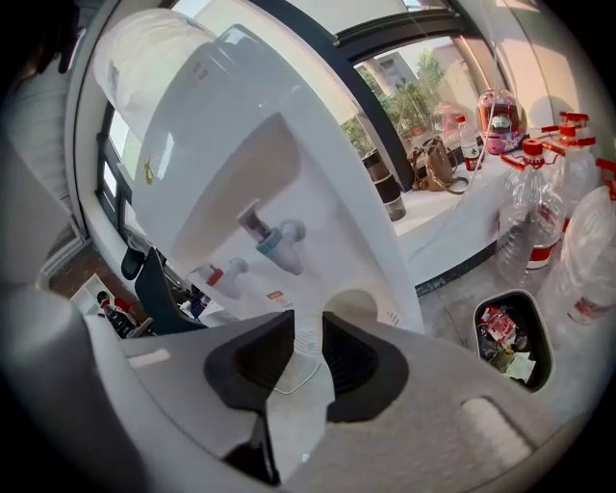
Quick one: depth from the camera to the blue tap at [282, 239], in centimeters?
12.0 centimeters.

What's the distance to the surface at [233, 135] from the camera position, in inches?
3.2 inches.

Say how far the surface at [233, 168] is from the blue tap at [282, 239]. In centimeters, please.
6.9 centimeters.

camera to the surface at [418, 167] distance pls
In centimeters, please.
52.4 centimeters.

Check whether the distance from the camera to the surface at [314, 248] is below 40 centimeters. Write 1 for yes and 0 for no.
1

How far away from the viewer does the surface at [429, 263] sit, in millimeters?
446 millimeters.

